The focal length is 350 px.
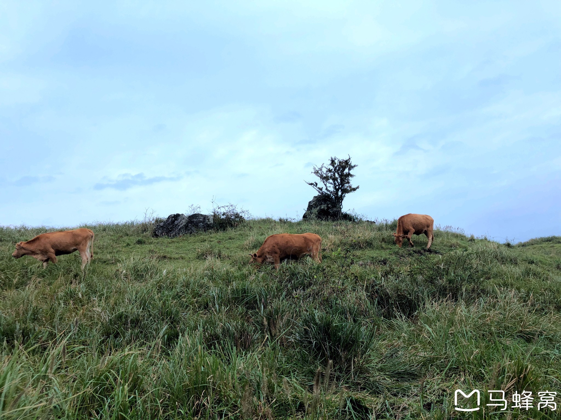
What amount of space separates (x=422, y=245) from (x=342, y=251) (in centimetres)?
423

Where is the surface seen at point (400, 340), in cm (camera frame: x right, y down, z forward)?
(164, 178, 475)

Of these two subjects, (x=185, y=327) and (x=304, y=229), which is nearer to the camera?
(x=185, y=327)

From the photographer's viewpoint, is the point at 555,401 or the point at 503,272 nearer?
the point at 555,401

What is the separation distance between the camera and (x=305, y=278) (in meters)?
7.69

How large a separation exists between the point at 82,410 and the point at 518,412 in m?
3.69

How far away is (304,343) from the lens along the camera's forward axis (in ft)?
14.7

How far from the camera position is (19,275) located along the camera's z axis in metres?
8.52

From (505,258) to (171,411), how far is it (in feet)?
42.1

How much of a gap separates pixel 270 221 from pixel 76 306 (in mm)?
15613

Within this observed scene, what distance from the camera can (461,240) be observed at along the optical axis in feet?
54.4

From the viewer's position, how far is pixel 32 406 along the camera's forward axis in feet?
8.01

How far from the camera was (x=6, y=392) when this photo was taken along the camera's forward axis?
270 cm

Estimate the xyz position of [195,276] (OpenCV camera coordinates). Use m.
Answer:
(-2.01, 1.56, 8.23)

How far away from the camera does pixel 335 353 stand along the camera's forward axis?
4191 millimetres

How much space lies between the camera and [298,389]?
3.41 metres

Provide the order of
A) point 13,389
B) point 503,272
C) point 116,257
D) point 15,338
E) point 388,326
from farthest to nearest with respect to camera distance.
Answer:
point 116,257, point 503,272, point 388,326, point 15,338, point 13,389

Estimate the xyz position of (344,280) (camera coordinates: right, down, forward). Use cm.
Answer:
(140, 155, 761)

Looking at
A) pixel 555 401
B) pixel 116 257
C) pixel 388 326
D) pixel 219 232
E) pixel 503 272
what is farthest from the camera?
pixel 219 232

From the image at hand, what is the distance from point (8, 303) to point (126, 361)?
9.84 feet

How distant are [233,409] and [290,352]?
1.35 metres

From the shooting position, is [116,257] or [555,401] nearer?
[555,401]

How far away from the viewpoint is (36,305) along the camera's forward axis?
5.44 metres
